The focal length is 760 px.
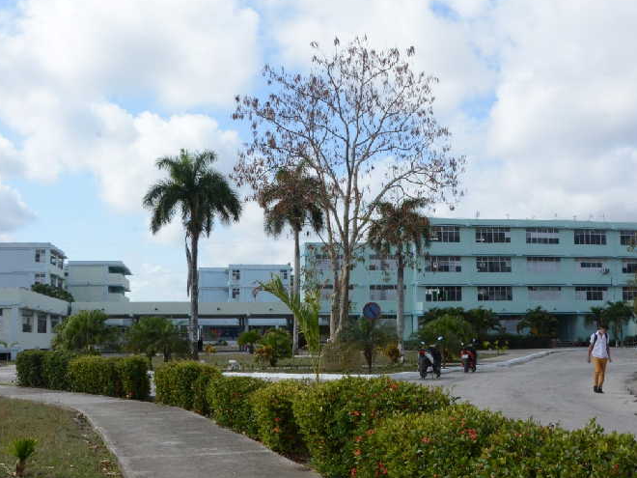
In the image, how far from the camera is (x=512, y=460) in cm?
424

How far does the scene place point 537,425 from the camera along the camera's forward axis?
5.13 meters

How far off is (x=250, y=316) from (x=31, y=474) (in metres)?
63.3

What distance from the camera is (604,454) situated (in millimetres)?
3985

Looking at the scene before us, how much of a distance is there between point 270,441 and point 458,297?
186 ft

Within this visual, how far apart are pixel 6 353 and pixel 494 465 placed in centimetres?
5961

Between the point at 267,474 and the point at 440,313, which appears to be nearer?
the point at 267,474

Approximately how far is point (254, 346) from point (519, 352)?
17.6m

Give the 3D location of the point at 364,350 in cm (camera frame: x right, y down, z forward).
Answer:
(175, 425, 2901)

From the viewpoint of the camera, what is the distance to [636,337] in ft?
217

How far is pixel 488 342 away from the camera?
190 ft

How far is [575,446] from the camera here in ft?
13.8

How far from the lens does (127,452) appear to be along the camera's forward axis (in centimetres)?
966

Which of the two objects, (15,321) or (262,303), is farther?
(262,303)

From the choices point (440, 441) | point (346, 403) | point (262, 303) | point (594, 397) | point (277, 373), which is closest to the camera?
point (440, 441)

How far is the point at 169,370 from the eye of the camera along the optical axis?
1626 cm

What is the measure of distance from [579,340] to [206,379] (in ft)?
190

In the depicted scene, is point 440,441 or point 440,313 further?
point 440,313

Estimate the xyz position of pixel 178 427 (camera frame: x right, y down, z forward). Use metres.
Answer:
(-2.24, 3.00, 12.03)

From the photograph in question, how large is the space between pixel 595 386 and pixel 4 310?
5046 centimetres

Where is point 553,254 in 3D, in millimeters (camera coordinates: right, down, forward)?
(20282, 1350, 65847)

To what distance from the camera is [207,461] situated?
28.5 feet

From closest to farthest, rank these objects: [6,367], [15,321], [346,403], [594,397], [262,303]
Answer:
[346,403], [594,397], [6,367], [15,321], [262,303]
